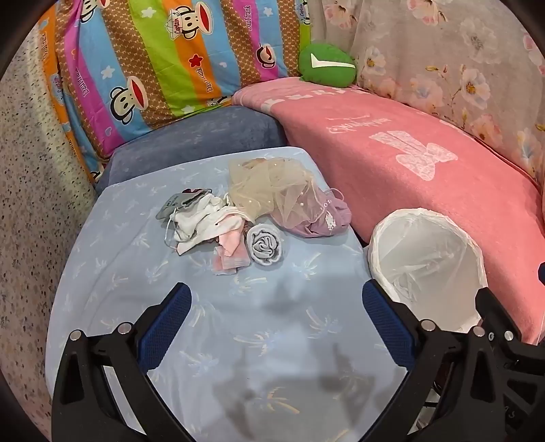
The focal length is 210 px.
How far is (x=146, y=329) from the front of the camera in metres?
0.066

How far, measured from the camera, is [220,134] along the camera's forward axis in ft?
2.350

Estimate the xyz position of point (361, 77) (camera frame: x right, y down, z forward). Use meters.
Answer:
(0.494, -0.858, 0.944)

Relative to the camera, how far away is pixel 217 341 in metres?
0.231

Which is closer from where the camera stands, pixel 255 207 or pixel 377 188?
pixel 255 207

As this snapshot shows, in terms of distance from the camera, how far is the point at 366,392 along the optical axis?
17.0 cm

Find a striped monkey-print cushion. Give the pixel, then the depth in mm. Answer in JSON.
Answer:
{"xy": [164, 68], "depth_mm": 632}

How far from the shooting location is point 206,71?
2.524 feet

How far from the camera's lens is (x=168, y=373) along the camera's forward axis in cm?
19.4

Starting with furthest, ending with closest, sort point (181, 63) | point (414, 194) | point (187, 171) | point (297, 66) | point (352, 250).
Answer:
1. point (297, 66)
2. point (181, 63)
3. point (187, 171)
4. point (414, 194)
5. point (352, 250)

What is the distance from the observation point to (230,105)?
971 mm

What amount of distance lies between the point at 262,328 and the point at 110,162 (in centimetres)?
101.0

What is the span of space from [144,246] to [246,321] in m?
0.248

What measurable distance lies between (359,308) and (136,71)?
1.101 m

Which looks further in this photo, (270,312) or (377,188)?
(377,188)

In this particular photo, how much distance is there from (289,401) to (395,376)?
135mm

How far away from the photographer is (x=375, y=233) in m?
0.311

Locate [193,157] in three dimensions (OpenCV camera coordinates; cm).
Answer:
(-29.1, -22.5, 66.2)
